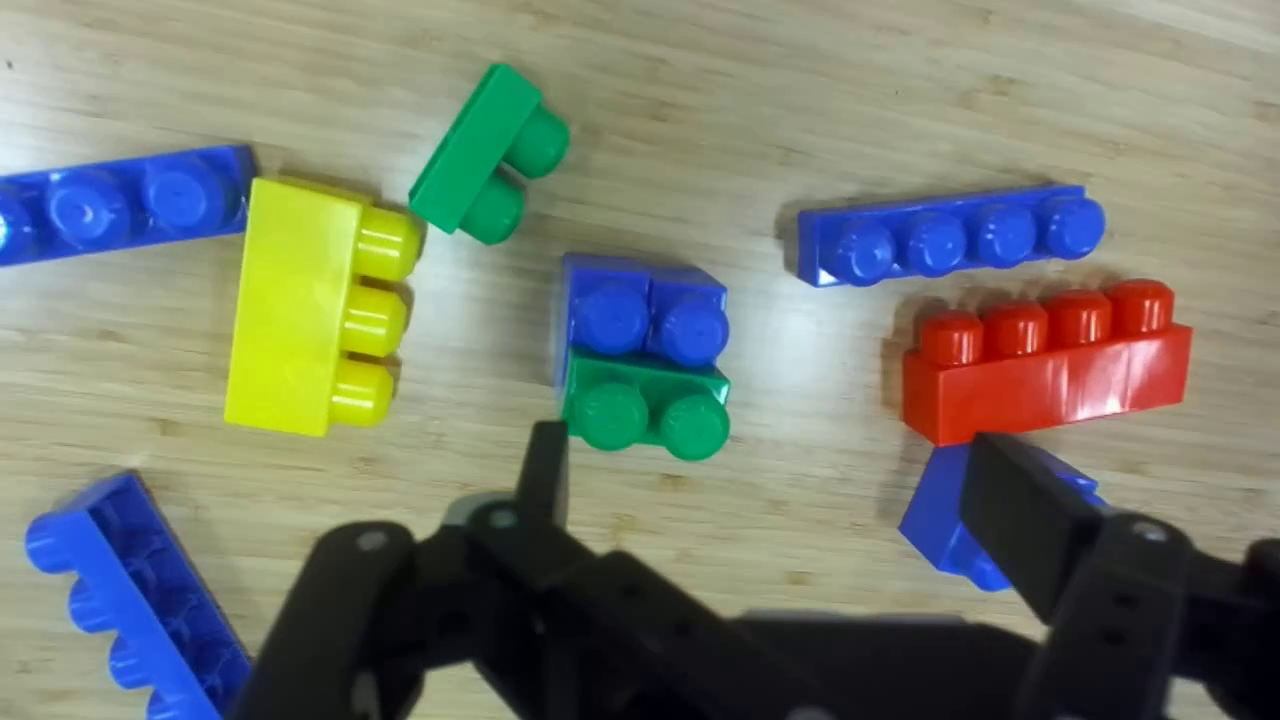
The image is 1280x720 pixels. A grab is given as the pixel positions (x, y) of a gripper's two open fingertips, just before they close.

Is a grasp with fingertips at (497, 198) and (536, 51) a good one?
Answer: No

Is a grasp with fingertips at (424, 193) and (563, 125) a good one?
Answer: No

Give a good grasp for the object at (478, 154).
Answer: [[425, 111], [558, 204]]

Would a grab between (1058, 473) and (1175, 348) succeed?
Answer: No

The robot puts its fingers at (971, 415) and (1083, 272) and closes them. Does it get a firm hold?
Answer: Yes

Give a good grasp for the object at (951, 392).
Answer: [[1011, 425], [1043, 273]]

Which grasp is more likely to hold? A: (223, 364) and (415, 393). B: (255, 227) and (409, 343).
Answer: A

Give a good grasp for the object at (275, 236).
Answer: [[227, 285], [433, 328]]

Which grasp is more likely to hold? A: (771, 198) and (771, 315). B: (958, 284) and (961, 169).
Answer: B

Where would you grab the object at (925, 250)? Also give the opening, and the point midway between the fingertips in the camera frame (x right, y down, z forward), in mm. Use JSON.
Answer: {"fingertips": [[934, 286], [938, 173]], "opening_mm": 51, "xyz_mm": [134, -60, 330]}

